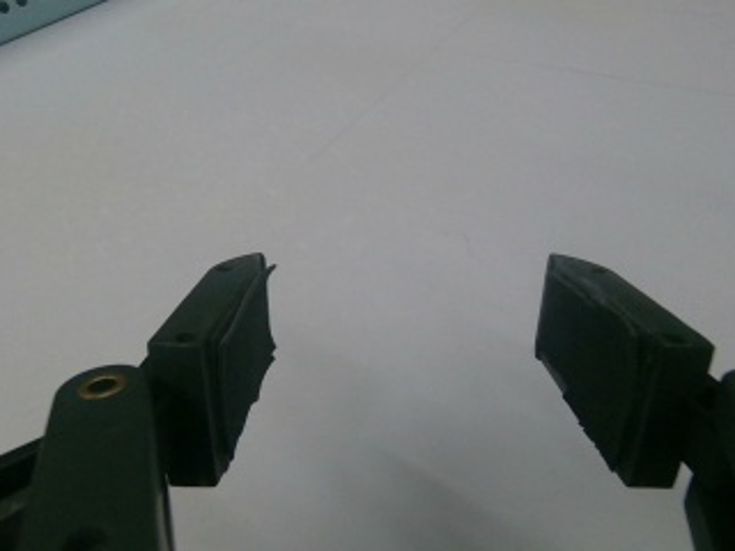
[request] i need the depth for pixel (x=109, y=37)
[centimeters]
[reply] Around 36.8 centimeters.
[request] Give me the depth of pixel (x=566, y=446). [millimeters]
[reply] About 134 millimeters from the camera.
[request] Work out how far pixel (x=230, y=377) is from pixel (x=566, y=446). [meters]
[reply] Around 0.099 meters.
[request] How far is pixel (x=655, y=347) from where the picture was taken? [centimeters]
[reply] Depth: 6.9 centimeters.
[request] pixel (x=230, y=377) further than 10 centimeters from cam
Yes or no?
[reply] no
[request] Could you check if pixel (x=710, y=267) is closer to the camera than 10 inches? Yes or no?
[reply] yes
